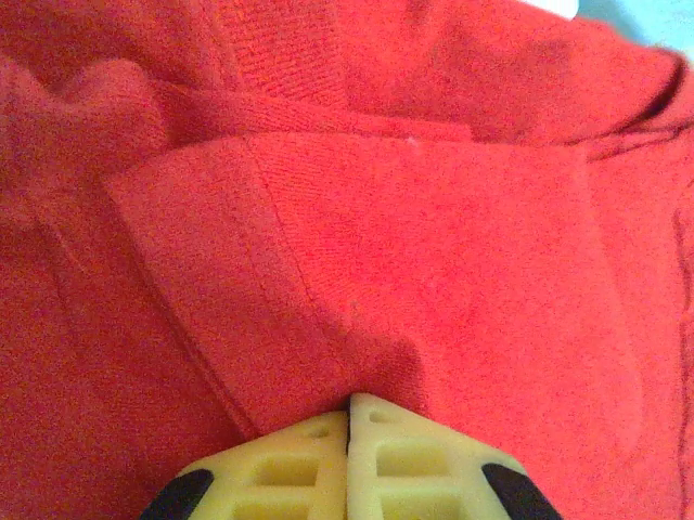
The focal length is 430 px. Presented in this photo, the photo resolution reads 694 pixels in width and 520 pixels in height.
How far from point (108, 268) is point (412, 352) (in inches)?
2.60

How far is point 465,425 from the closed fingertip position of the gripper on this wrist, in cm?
3.7

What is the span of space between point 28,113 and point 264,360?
61 millimetres

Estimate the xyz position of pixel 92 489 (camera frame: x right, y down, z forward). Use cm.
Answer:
(-4.5, 4.1, 7.6)

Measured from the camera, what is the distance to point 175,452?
0.269ft

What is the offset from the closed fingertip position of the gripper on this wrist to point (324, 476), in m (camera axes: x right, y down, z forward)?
(-0.004, -0.003, -0.030)

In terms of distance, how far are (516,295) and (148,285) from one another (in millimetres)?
101

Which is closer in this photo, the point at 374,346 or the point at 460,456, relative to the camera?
the point at 460,456

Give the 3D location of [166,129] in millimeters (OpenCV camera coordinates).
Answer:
(-35, -27, 86)

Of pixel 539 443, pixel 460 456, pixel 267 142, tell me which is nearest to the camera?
pixel 460 456

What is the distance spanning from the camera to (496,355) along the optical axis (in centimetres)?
12.0

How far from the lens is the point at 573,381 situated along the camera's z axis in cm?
13.6

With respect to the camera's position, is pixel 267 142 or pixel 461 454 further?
pixel 267 142

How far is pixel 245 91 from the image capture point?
8.8cm

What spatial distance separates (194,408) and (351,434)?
1.28 inches

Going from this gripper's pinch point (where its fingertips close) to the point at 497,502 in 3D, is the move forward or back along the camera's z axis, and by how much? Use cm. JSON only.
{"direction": "back", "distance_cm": 3.9}

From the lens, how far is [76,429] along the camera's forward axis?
7.6 cm

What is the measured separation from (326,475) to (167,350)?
0.040m

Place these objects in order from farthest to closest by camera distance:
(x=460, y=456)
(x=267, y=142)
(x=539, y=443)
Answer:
1. (x=539, y=443)
2. (x=267, y=142)
3. (x=460, y=456)

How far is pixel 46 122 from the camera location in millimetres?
75

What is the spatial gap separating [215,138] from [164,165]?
0.011m

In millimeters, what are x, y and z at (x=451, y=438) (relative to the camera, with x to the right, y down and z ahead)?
(19, 30, 72)

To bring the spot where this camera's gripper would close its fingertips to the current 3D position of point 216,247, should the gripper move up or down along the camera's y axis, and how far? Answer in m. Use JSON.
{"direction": "up", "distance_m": 0.037}

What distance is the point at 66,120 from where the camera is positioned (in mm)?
76

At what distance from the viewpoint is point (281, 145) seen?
0.296 ft

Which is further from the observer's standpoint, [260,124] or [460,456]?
[260,124]

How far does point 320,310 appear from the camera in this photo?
3.44 inches
